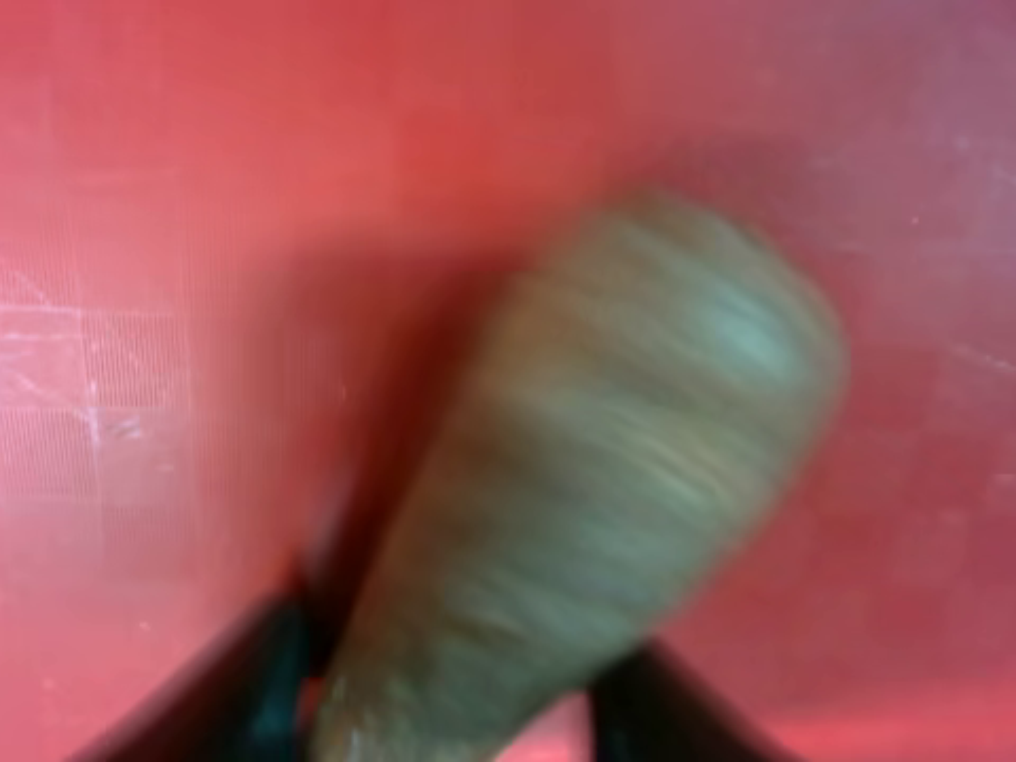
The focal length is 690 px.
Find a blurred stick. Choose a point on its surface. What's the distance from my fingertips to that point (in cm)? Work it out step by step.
Where the fingertips would meet: pixel (440, 626), depth ~ 9.5 cm
Blurred stick: pixel (591, 466), depth ~ 7.5 cm
Forward = object depth - fingertip depth = 7.5 - 9.5 = -2.0 cm
Right of the fingertips ~ 1.7 cm
Down from the fingertips ~ -2.5 cm
Straight-line distance = sqrt(forward**2 + right**2 + down**2) = sqrt((-2.0)**2 + 1.7**2 + (-2.5)**2) = 3.6 cm
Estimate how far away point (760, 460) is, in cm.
8.1
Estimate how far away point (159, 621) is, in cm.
10.0
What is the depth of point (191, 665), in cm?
10.1
